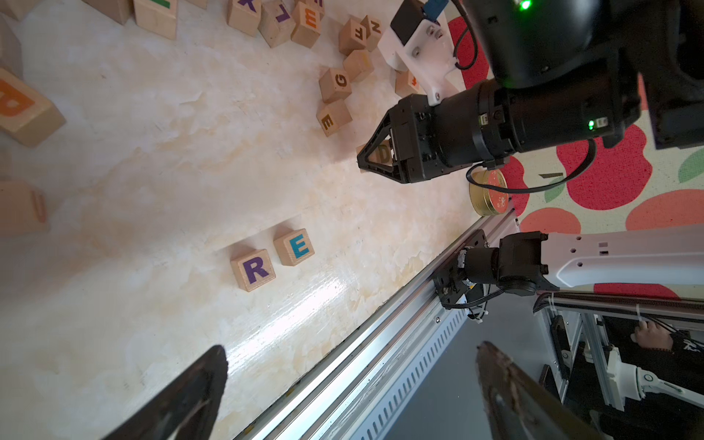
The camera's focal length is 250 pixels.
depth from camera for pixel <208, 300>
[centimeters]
about 23.1 centimeters
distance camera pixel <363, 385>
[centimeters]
about 32.0 centimeters
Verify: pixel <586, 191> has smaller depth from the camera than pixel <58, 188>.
no
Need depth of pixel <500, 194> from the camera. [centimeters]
about 54.4 centimeters
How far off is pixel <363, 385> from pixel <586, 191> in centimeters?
about 62.6 centimeters
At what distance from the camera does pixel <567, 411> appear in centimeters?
about 6.2 centimeters
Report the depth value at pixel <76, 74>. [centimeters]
about 19.7 centimeters
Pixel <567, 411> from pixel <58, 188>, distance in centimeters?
about 30.5 centimeters
